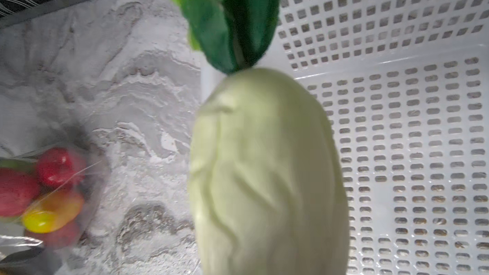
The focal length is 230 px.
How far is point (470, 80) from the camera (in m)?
0.204
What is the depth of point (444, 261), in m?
0.210
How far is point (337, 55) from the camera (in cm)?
22.1
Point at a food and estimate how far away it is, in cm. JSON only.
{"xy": [60, 164], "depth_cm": 32.2}
